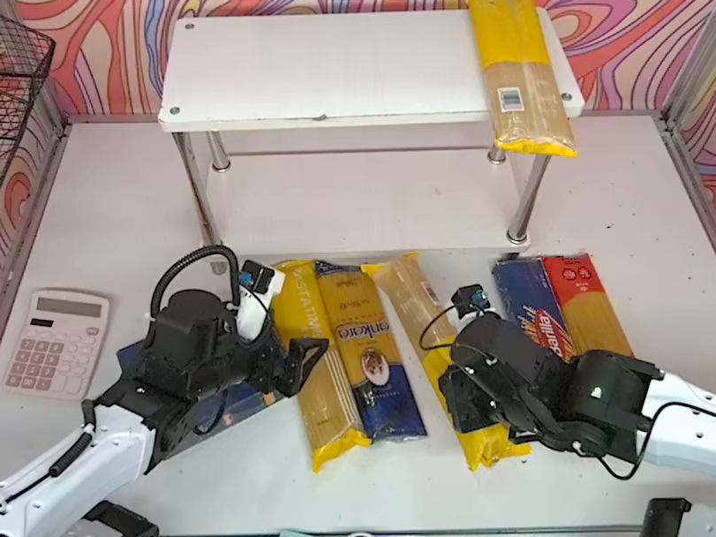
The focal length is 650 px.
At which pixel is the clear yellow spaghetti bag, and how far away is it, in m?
(527, 105), 0.727 m
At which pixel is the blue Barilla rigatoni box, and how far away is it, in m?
(246, 396), 0.821 m
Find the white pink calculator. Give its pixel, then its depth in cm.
(56, 356), 90.4 cm
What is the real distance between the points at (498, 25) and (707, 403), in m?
0.51
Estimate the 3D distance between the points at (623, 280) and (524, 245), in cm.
17.6
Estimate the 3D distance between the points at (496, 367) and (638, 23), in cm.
81.2
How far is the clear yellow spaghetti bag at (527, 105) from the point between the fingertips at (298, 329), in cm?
40.3
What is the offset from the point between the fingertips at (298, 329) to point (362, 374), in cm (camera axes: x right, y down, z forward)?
8.5, 7.0, 3.6
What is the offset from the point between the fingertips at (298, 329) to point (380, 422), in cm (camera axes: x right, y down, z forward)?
10.7, 12.2, -0.1
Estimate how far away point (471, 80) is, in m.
0.80
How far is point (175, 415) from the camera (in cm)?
63.4
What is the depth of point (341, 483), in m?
0.82
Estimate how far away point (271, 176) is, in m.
1.09
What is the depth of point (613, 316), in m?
0.96
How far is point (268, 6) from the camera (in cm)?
109.9
